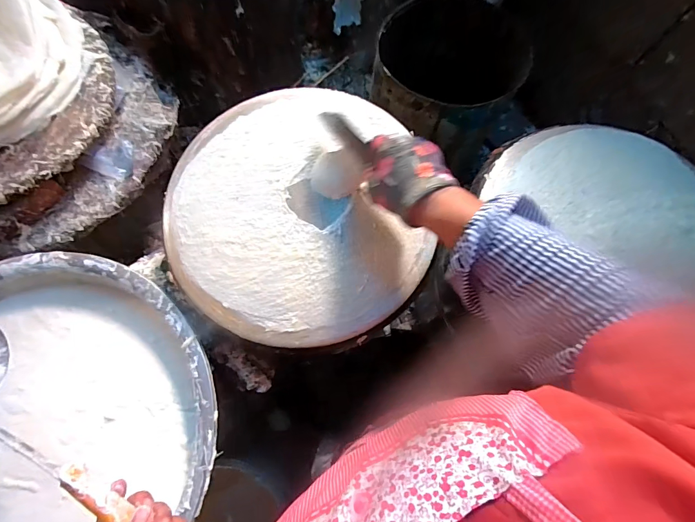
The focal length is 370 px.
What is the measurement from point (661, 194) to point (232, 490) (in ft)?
3.15

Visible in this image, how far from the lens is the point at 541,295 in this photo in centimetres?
32.8

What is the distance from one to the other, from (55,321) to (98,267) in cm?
12.2

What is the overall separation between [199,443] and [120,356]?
0.671 feet

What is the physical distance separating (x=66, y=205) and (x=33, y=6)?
31.9 centimetres

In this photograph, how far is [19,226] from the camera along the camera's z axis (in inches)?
22.48

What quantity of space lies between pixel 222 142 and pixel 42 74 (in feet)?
1.04

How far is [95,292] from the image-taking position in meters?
0.55

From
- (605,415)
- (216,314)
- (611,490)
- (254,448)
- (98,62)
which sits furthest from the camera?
(254,448)

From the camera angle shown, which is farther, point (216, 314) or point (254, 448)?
point (254, 448)

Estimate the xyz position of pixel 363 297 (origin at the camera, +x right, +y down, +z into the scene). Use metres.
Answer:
(0.018, 0.048, 0.478)

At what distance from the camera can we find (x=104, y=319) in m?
0.56

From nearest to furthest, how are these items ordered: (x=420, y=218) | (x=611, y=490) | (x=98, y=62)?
(x=611, y=490)
(x=420, y=218)
(x=98, y=62)

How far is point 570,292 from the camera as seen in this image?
1.030 ft

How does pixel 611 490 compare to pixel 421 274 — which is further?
pixel 421 274

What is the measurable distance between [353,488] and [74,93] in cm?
73.1

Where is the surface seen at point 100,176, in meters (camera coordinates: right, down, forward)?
(-0.434, -0.148, 0.628)

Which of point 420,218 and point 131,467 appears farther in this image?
point 131,467

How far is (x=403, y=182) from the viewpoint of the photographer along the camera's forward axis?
0.39m

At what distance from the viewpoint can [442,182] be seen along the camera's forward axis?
384 millimetres

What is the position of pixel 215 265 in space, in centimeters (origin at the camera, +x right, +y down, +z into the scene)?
(-17.9, 0.6, 48.4)

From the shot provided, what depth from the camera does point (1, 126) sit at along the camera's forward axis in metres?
0.53

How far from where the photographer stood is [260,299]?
1.552ft
